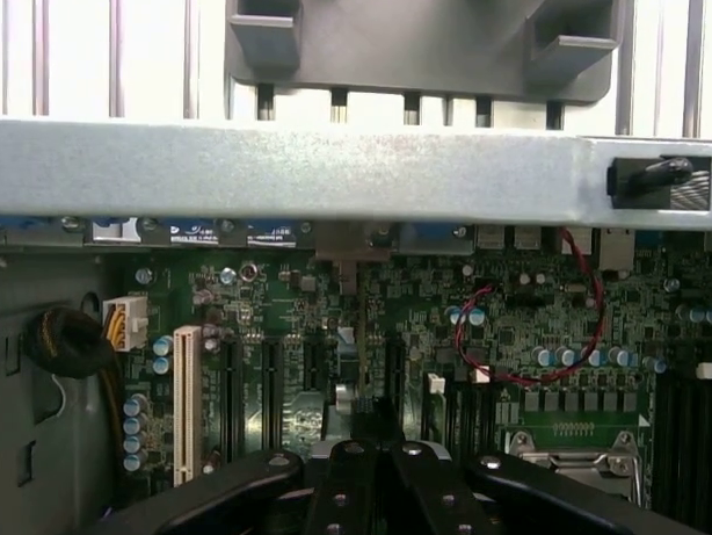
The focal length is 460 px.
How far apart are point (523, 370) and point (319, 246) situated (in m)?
0.162

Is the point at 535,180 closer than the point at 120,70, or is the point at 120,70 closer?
the point at 535,180

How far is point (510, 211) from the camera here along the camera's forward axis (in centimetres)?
8.1

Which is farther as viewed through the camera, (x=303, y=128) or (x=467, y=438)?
(x=467, y=438)

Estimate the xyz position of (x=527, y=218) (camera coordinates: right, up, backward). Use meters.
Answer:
(0.030, 0.009, -0.081)

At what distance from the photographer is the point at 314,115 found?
0.248 meters

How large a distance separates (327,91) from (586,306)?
178 mm

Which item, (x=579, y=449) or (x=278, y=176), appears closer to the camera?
(x=278, y=176)

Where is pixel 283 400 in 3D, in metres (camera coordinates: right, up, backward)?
(-0.037, -0.067, -0.230)

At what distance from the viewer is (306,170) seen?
0.078 m

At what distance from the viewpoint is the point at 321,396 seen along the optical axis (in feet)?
0.755

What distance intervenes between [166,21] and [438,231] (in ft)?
0.703

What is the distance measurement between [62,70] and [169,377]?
0.560 feet

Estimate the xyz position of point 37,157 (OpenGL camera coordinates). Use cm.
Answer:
(-5.4, 1.9, -7.6)

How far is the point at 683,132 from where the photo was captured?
257 mm

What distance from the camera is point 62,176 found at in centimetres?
7.6

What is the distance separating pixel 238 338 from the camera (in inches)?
8.91

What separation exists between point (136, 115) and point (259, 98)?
6.6 cm

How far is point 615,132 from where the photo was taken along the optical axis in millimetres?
255

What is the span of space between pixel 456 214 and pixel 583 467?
21.6 cm

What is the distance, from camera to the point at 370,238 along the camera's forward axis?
119 mm
